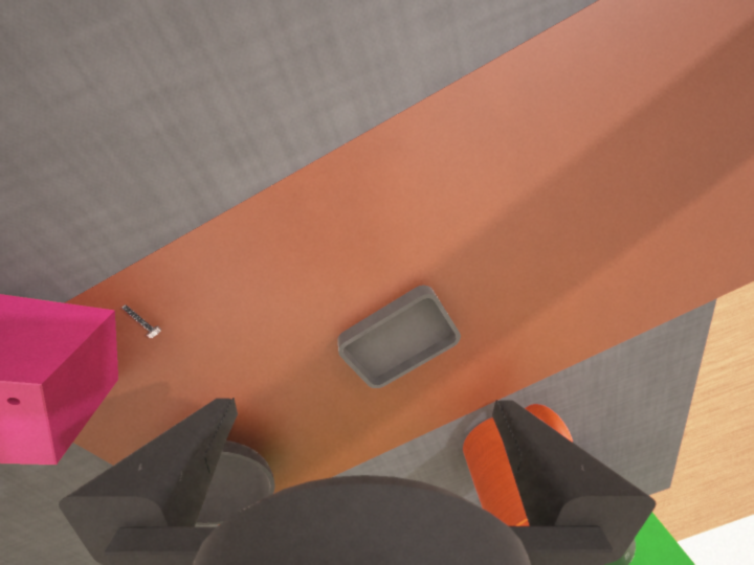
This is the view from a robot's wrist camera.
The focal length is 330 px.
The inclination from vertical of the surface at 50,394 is 0 deg.
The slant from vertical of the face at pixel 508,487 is 2 deg.
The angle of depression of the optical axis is 60 deg.
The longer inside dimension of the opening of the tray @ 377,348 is 65 mm.
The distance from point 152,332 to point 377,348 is 130 mm.
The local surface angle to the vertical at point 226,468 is 90 deg.
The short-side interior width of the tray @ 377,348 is 42 mm.
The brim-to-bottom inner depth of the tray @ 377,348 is 8 mm.
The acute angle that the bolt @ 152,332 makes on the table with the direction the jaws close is 61 deg.
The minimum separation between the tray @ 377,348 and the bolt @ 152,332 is 100 mm.
